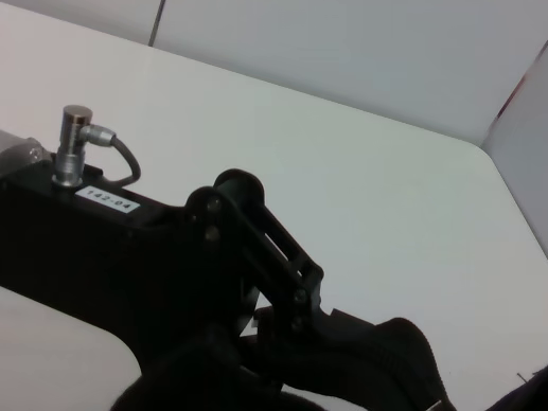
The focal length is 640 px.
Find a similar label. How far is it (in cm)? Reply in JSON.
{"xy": [111, 201], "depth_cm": 23.9}
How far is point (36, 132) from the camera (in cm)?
47.7
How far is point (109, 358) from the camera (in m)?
0.360
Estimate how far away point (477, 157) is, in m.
0.762
